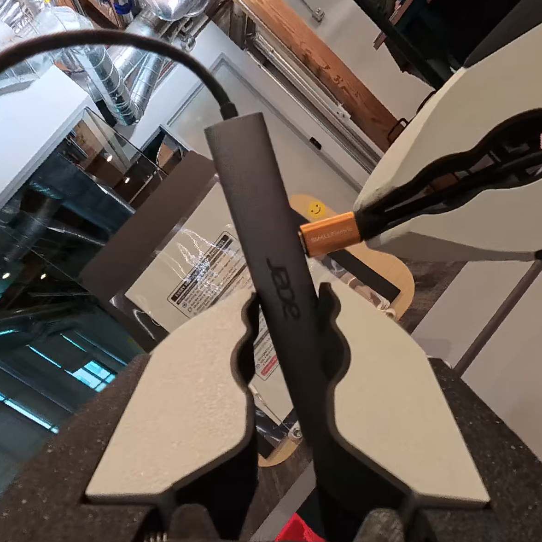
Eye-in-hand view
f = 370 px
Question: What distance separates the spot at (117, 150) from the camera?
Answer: 359.1 cm

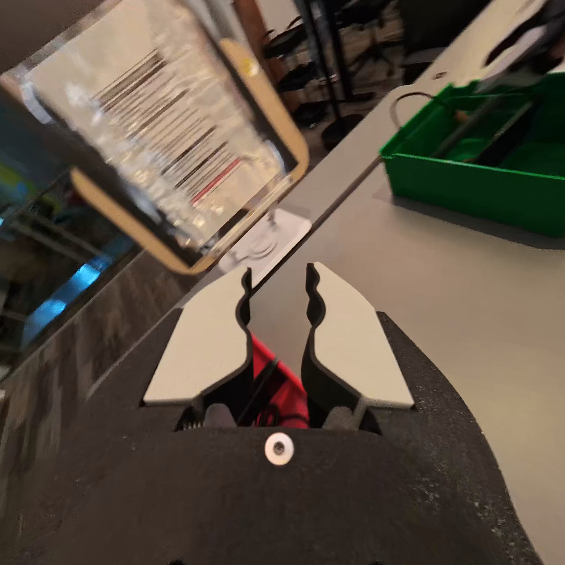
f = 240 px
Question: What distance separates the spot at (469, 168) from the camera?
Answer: 33.5 cm

